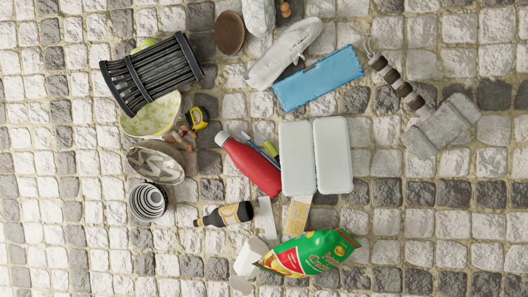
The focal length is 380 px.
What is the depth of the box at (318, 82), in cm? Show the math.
Edges: (278, 98), (358, 58)
Actual span across the view ≈ 23.4 cm
Span in the image = √((358 − 278)² + (98 − 58)²) = 89 px
Depth = focal length × actual span ÷ span in the image = 380 × 23.4 ÷ 89 = 99.9 cm
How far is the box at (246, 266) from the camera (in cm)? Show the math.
Edges: (258, 238), (236, 290)
Actual span across the view ≈ 15.9 cm
Span in the image = √((258 − 236)² + (290 − 238)²) = 56 px
Depth = focal length × actual span ÷ span in the image = 380 × 15.9 ÷ 56 = 107.9 cm
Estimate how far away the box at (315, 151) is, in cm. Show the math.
Edges: (321, 117), (321, 194)
Actual span across the view ≈ 20.2 cm
Span in the image = 194 − 117 = 77 px
Depth = focal length × actual span ÷ span in the image = 380 × 20.2 ÷ 77 = 99.7 cm
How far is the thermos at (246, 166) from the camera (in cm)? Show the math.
Edges: (217, 132), (281, 189)
Actual span across the view ≈ 23.8 cm
Span in the image = √((281 − 217)² + (189 − 132)²) = 86 px
Depth = focal length × actual span ÷ span in the image = 380 × 23.8 ÷ 86 = 105.2 cm
